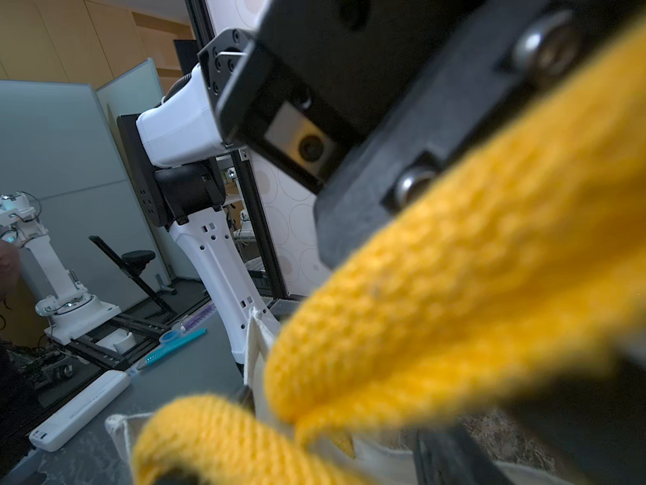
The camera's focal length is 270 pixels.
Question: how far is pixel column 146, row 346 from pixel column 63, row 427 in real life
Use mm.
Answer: Roughly 235 mm in a straight line.

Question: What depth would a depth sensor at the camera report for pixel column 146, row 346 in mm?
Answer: Estimated at 730 mm.

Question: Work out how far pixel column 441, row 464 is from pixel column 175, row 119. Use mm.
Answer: It comes to 311 mm.

